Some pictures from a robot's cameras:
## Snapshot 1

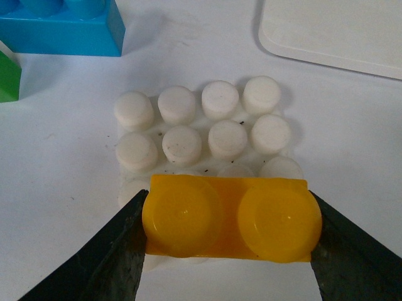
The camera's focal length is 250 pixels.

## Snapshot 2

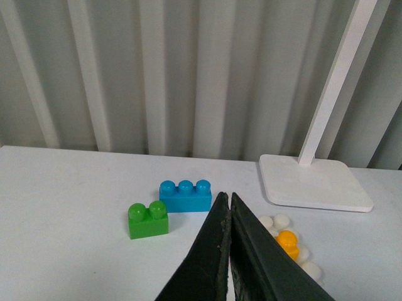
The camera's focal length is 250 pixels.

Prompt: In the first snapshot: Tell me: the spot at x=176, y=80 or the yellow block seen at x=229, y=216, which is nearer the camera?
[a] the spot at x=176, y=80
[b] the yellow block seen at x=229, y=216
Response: b

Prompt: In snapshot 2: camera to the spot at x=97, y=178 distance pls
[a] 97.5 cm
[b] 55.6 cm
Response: b

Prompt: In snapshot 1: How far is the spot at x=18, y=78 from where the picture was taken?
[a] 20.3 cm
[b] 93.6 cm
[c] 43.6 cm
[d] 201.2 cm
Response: a

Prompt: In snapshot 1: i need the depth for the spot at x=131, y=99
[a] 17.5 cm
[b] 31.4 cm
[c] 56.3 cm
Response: a

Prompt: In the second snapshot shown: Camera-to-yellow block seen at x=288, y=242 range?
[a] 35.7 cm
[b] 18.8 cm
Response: a

